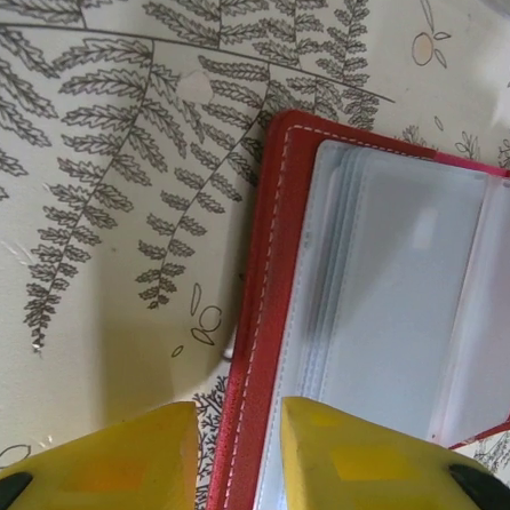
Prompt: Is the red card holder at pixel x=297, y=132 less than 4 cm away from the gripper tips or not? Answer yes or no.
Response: No

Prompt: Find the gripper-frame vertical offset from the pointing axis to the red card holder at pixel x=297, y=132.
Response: Up 5.5 cm

